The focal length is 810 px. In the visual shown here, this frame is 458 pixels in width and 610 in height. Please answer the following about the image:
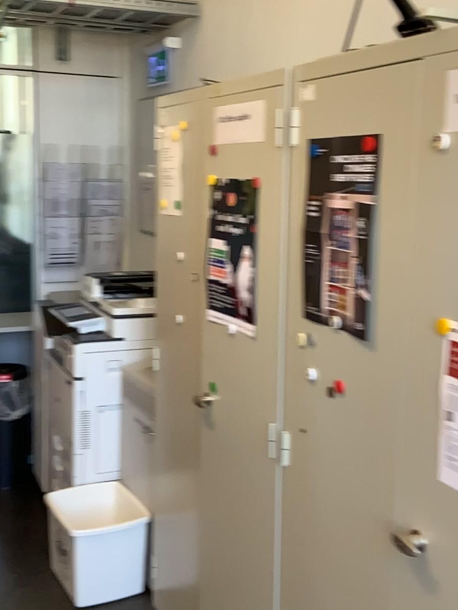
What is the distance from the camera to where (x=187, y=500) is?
103 inches

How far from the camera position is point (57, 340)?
350 centimetres

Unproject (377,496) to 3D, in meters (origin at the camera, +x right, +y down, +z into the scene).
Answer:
(0.30, 0.38, 1.65)

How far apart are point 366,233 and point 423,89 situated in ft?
1.05

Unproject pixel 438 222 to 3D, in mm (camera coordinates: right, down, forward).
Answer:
(367, -145, 1422)

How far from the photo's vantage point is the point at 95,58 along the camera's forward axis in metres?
4.70

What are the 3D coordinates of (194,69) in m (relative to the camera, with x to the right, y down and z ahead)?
(-0.16, -1.10, 3.74)

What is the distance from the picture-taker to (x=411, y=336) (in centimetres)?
152

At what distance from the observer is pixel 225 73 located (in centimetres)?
340

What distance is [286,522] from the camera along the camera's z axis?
2023 mm

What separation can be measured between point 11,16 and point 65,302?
4.53 ft

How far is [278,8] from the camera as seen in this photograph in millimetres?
2933

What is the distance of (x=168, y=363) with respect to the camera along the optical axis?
2716mm

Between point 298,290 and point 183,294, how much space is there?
0.71 metres

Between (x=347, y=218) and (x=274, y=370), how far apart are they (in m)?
0.49

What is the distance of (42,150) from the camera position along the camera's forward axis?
4681 millimetres
